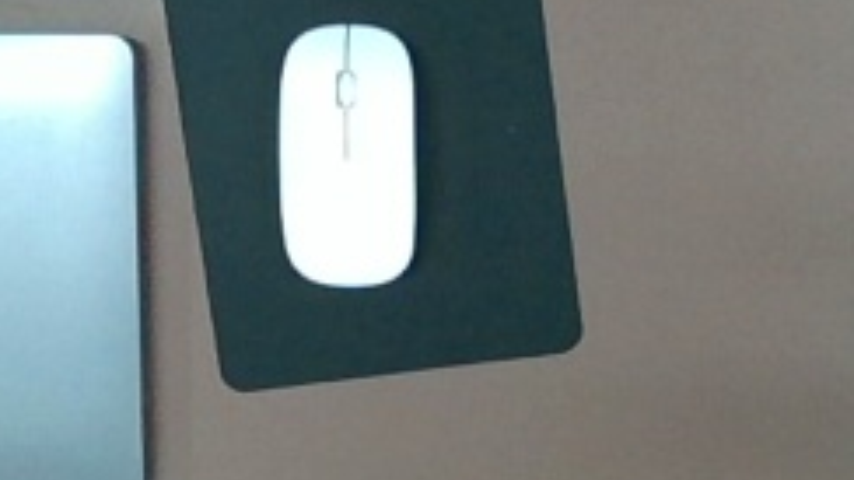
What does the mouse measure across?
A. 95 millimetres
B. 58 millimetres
B.
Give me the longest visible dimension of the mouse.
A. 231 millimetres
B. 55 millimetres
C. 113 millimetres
C.
